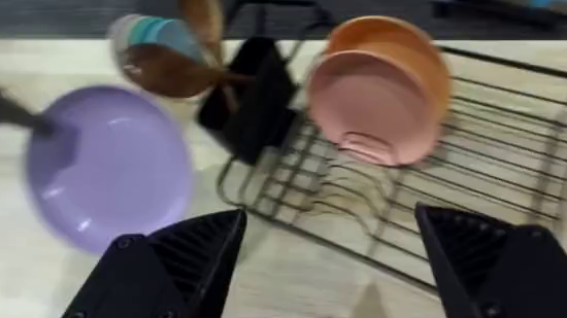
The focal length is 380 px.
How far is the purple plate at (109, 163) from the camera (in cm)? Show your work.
True span ≈ 16.6 cm
Edges: (30, 196), (179, 133)
Apparent span = √((179 - 30)² + (196 - 133)²) = 162 px
Depth = focal length × true span / apparent span = 380 × 16.6 / 162 = 38.9 cm
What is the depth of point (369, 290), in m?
0.468
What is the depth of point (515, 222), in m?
0.473
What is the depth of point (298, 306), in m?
0.476
